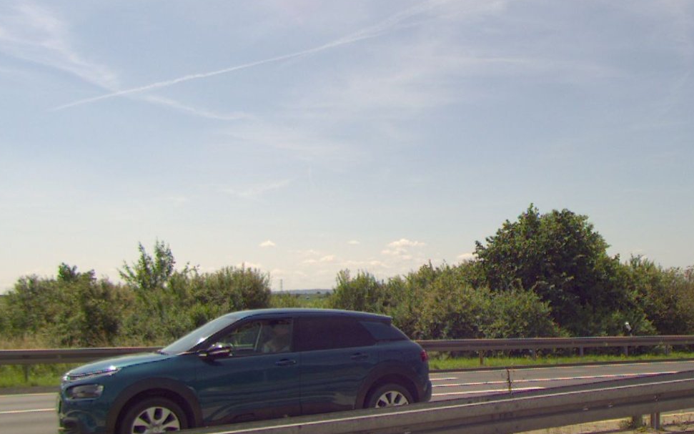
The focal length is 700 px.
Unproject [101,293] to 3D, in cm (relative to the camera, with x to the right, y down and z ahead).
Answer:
(-849, 264, 2584)

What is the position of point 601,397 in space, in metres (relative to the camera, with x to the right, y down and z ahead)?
(2.58, 1.75, 6.75)

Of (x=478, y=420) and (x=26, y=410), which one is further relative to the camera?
(x=26, y=410)

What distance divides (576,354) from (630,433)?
16265mm

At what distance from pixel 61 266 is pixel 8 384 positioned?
57.6ft

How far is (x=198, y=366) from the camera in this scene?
7.31 m

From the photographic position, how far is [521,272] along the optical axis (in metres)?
26.3

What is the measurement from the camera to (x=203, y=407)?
23.8ft

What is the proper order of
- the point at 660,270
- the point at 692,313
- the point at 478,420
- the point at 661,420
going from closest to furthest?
the point at 478,420 < the point at 661,420 < the point at 692,313 < the point at 660,270

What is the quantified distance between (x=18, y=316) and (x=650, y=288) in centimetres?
2582

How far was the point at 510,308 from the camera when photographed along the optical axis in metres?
24.2

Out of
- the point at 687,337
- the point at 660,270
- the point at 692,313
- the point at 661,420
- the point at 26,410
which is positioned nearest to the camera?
the point at 661,420

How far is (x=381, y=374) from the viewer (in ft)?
27.2

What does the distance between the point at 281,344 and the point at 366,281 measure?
20906 millimetres

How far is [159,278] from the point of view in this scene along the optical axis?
26.3 meters

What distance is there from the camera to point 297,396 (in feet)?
24.9

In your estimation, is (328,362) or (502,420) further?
(328,362)

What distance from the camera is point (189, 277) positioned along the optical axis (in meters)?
26.9

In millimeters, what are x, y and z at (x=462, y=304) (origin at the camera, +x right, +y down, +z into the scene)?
(4135, 2989, 24803)

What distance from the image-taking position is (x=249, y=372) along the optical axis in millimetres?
7455

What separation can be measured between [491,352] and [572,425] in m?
15.2

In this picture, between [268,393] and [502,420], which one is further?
[268,393]

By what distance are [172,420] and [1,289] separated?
27.8 metres
